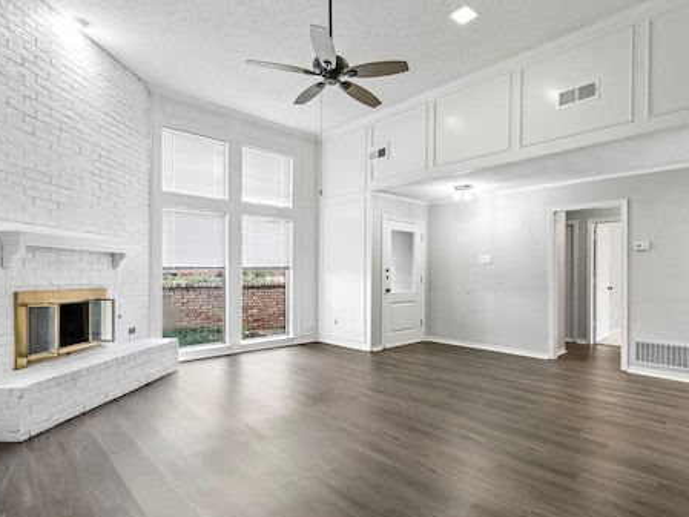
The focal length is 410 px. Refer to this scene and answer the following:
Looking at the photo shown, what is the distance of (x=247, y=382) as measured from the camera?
465cm

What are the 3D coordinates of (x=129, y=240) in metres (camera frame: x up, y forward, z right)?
(0.20, 5.39, -2.56)

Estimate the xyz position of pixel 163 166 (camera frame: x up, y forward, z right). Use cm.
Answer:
(123, 601, -241)

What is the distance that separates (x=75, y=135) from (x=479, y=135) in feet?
14.1

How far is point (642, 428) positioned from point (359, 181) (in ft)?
16.0

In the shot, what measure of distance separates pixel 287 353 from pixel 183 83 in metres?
3.90

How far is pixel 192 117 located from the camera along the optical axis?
20.2ft

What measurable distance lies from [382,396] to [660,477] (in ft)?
7.71

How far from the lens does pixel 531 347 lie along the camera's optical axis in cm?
561

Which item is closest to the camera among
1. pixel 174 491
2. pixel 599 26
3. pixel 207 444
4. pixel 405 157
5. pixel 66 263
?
pixel 174 491

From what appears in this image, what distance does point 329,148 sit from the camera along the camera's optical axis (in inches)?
281

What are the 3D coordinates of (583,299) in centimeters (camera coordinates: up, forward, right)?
(-72, 658, 417)

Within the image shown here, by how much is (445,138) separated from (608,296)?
5081mm

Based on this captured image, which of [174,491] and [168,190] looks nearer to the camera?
[174,491]

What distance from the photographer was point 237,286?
6372mm

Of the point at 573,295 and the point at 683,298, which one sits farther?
the point at 573,295

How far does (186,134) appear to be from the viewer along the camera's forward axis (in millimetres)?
6197

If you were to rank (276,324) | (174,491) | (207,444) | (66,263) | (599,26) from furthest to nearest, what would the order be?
(276,324), (66,263), (599,26), (207,444), (174,491)

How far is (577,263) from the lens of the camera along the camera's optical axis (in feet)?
21.9

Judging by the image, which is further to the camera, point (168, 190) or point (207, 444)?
point (168, 190)

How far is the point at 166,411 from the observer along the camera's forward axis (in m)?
3.76

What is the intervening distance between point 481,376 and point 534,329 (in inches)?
62.1

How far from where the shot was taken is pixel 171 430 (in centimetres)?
331
